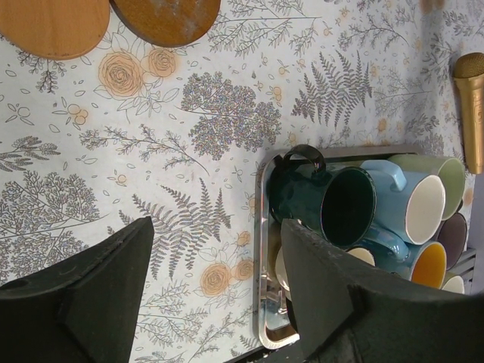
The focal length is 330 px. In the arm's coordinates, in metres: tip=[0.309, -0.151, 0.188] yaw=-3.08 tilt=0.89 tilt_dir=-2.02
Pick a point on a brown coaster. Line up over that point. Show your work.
Brown coaster: pixel (170, 23)
Going straight down, the gripper lands at: (117, 183)
Error right in the picture ≈ 0.047 m
Error up in the picture ≈ 0.144 m
Picture right, in the arm's axes = (cos(yaw), sin(yaw)) = (cos(-3.08), sin(-3.08)) = (-0.998, -0.062)
Picture up, in the arm's axes = (-sin(yaw), cos(yaw)) = (0.062, -0.998)
Move = error right * picture right + error up * picture up = 0.047 * (-0.998, -0.062) + 0.144 * (0.062, -0.998) = (-0.038, -0.147) m
Goal = tip + move = (0.309, -0.151) + (-0.038, -0.147) = (0.271, -0.298) m
Length of the move = sqrt((-0.038)^2 + (-0.147)^2) = 0.152 m
Lined up to begin with (within 0.02 m)? 0.152 >= 0.02, so no
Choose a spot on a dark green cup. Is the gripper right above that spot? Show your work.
Dark green cup: pixel (342, 215)
Going straight down, the gripper lands at: (117, 183)
Error right in the picture ≈ 0.245 m
Error up in the picture ≈ -0.047 m
Picture right, in the arm's axes = (cos(yaw), sin(yaw)) = (cos(-3.08), sin(-3.08)) = (-0.998, -0.062)
Picture up, in the arm's axes = (-sin(yaw), cos(yaw)) = (0.062, -0.998)
Move = error right * picture right + error up * picture up = 0.245 * (-0.998, -0.062) + (-0.047) * (0.062, -0.998) = (-0.247, 0.032) m
Goal = tip + move = (0.309, -0.151) + (-0.247, 0.032) = (0.062, -0.119) m
Length of the move = sqrt((-0.247)^2 + 0.032^2) = 0.249 m
Lined up (within 0.02 m)? 0.249 >= 0.02, so no
